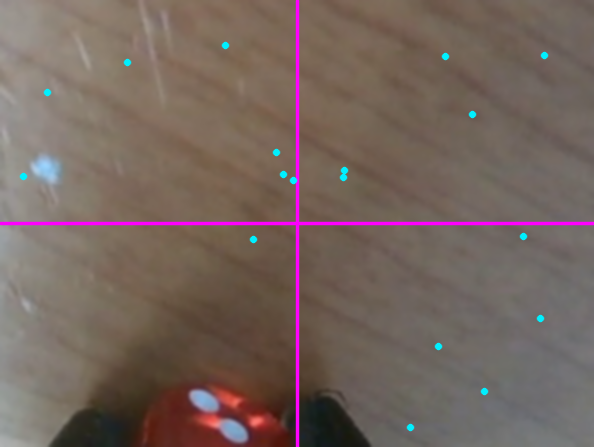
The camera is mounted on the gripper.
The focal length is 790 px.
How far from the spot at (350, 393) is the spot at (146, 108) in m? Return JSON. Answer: {"result_m": 0.042}
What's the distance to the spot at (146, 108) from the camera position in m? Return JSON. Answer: {"result_m": 0.079}
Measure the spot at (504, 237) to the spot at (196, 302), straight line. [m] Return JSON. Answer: {"result_m": 0.034}
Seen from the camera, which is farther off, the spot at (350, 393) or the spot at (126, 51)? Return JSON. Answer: {"result": "spot at (350, 393)"}
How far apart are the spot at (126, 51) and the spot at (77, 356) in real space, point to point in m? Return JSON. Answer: {"result_m": 0.037}
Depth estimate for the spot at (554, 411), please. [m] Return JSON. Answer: {"result_m": 0.101}
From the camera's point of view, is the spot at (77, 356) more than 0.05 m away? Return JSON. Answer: {"result": true}
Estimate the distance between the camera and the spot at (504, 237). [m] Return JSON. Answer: {"result_m": 0.090}
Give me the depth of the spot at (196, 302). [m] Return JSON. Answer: {"result_m": 0.090}
